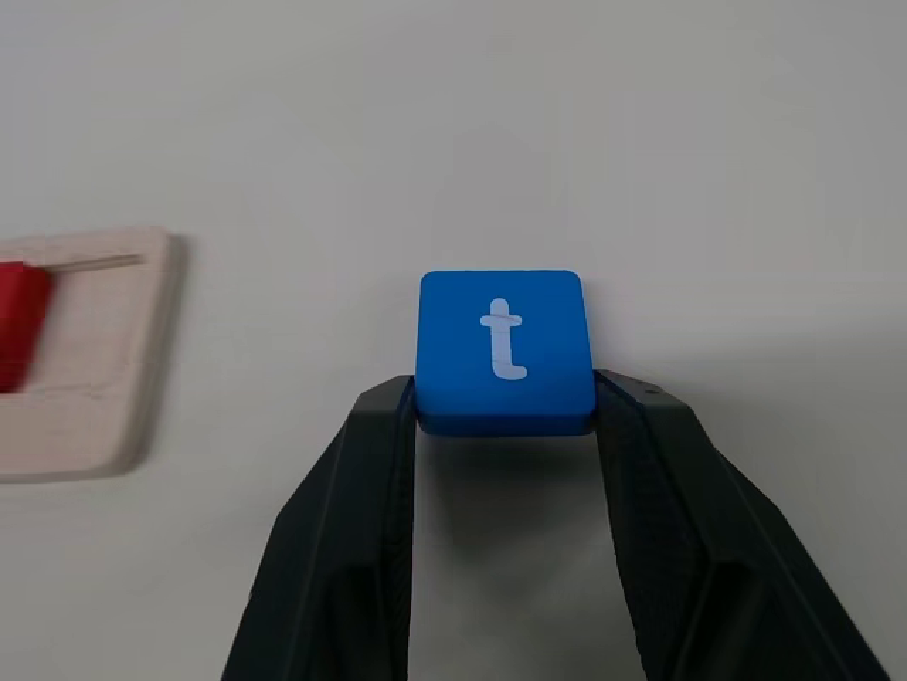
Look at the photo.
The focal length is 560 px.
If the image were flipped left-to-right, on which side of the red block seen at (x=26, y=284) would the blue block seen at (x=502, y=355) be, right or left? left
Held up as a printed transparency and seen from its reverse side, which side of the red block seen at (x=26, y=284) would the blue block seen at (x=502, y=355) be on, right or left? left
